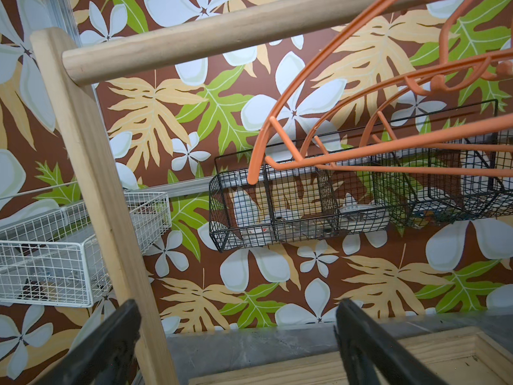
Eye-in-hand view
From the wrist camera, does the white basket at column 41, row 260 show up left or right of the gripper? left
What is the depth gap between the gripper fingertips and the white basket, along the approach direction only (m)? 0.163
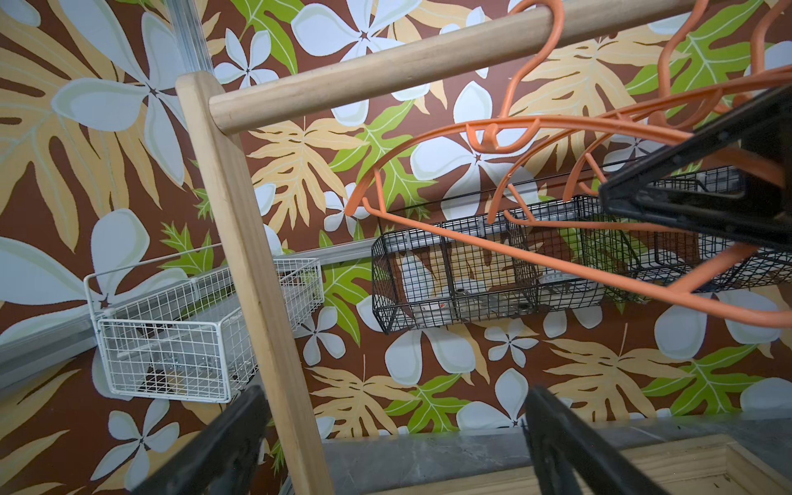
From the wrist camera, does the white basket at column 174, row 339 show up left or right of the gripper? left
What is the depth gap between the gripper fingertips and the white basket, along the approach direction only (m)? 0.167
